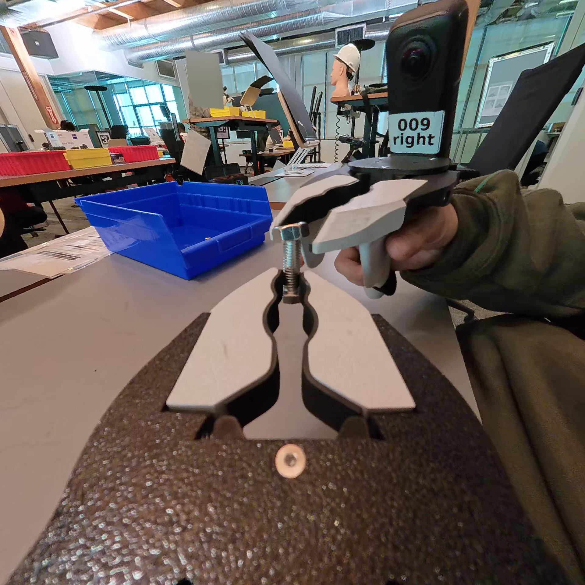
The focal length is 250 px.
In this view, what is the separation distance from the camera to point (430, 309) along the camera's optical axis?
28.8 centimetres

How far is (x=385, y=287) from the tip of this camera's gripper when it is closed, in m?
0.11

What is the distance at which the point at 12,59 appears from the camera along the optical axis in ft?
16.26

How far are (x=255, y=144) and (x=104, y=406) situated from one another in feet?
14.20

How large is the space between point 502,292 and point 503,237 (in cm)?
6.0

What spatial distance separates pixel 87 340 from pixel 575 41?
19.006 feet

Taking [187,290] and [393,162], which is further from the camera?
[187,290]

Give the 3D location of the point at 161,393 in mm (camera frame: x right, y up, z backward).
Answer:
(-35, -27, -66)

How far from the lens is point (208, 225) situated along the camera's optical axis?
22.83 inches

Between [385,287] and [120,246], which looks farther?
[120,246]

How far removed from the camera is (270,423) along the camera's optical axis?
0.597ft

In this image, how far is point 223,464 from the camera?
0.159 feet

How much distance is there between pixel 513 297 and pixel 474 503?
255 mm

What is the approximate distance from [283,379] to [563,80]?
1158 mm

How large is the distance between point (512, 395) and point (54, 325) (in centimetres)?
46.8

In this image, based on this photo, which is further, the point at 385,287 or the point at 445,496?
the point at 385,287

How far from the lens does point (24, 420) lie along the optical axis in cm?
19.3

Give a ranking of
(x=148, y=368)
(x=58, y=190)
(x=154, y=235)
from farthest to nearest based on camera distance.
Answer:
(x=58, y=190), (x=154, y=235), (x=148, y=368)

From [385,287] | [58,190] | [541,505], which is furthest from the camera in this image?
[58,190]

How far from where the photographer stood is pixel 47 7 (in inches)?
138.15

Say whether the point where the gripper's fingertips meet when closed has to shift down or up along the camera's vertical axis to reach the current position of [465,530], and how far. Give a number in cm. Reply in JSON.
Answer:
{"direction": "down", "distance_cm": 5.0}

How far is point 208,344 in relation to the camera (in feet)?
0.26

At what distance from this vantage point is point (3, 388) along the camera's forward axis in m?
0.22

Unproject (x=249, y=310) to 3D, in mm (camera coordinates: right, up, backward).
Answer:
(-17, -7, -95)

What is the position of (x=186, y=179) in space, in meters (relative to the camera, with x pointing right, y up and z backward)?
(-1.551, 1.645, -3.586)

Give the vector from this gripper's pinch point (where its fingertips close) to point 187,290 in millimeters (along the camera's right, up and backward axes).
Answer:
(-151, -7, -210)

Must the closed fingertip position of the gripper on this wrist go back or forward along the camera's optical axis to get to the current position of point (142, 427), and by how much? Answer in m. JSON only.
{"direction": "back", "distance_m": 0.085}
